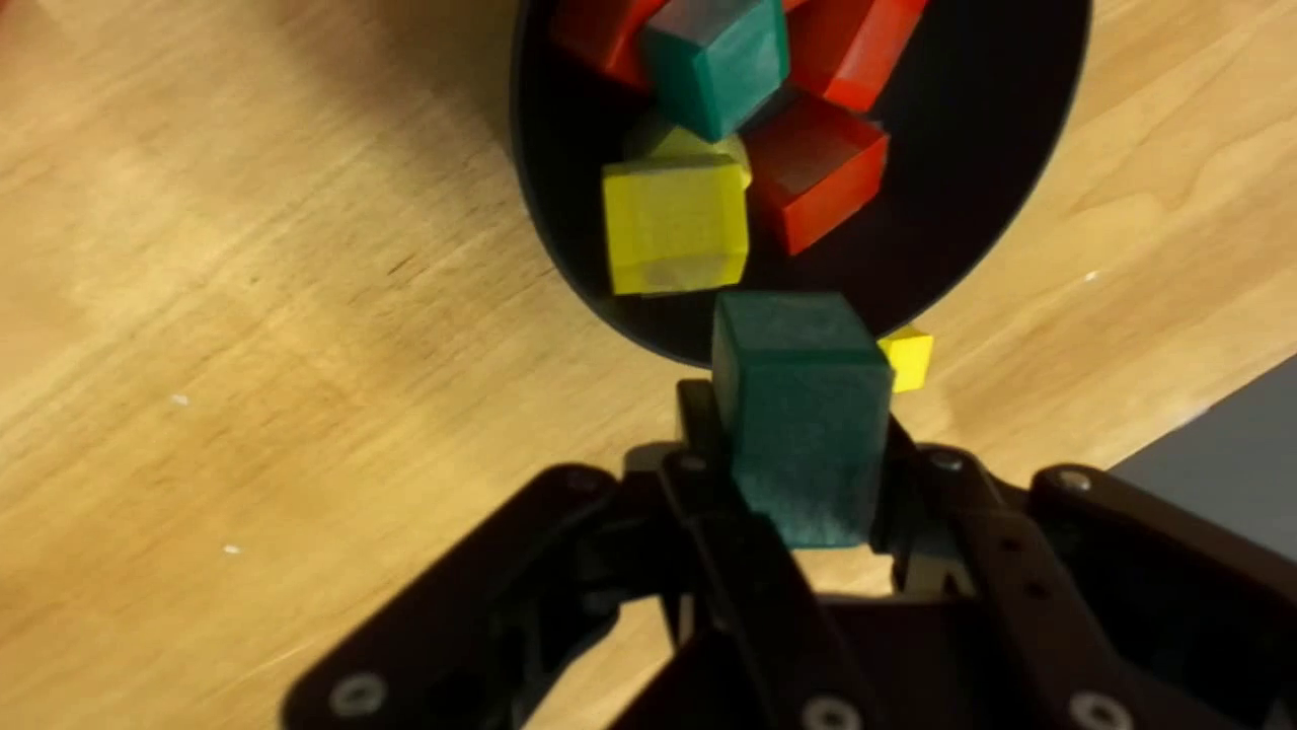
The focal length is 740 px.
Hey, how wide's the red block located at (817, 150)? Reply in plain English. Close to 0.05 meters.
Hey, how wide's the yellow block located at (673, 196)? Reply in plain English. Close to 0.04 meters.
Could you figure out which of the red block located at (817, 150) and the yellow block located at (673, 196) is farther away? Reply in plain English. the red block
